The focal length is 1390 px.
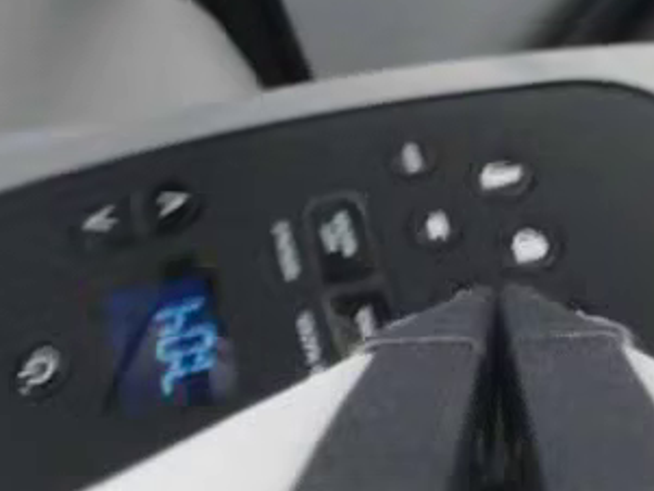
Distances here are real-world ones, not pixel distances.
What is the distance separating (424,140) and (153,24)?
85 millimetres

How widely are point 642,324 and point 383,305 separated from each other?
0.132 feet

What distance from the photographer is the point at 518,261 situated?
21.9 cm

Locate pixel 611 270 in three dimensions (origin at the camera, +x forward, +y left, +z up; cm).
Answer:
(21.8, -4.5, -0.4)

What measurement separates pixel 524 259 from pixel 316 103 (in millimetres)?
53

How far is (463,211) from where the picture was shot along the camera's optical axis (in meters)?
0.227

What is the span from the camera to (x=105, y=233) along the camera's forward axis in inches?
9.19

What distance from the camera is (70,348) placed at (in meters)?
0.222

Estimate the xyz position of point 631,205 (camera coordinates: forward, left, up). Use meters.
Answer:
(0.225, -0.050, 0.007)

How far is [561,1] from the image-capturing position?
61.5cm

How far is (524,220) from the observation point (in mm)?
225

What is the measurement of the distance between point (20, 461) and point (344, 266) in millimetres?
57

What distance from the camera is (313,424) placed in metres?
0.085

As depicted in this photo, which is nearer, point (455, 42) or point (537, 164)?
point (537, 164)

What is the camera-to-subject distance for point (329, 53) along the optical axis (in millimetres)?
506

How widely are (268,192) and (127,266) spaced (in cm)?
2.6

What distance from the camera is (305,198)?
23.2 centimetres

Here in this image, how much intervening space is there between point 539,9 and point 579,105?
37.6cm

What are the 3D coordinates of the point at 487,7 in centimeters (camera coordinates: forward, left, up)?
(57.3, -6.6, 9.9)
